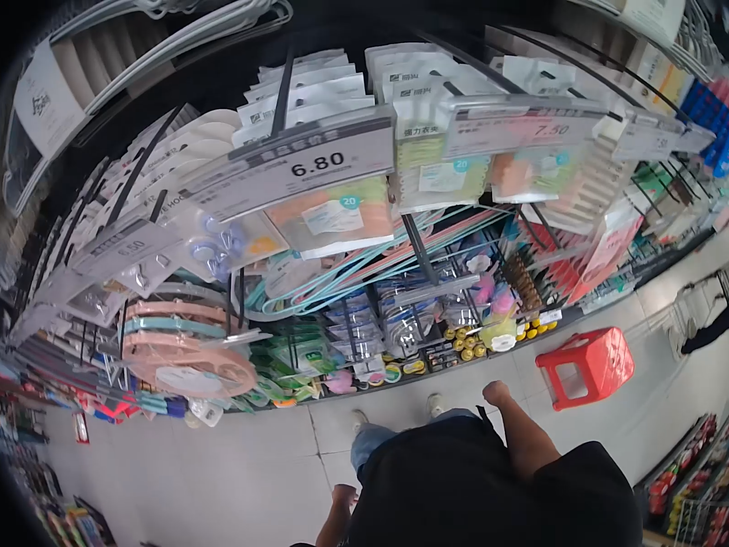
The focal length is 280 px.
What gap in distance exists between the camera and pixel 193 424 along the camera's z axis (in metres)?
1.233

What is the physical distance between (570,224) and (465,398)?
4.066ft

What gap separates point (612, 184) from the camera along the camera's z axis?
28.5 centimetres

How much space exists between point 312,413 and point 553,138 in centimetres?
165.7

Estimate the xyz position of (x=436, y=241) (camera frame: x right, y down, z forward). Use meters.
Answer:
(0.177, -0.080, 0.678)

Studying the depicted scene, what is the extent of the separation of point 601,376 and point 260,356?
1444mm

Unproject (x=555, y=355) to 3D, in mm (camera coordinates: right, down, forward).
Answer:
(1071, 472, 1261)

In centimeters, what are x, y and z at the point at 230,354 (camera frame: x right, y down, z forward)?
(-26.9, 15.6, 49.1)

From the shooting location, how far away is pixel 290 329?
2.676ft

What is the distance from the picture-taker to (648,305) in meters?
1.285

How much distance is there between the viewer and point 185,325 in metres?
0.445

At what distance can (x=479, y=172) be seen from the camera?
267mm

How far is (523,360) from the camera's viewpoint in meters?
1.337

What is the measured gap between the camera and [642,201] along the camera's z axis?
321 mm

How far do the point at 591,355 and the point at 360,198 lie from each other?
1307 mm

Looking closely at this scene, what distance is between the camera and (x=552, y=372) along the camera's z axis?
1194 mm

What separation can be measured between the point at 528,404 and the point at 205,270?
1.709m
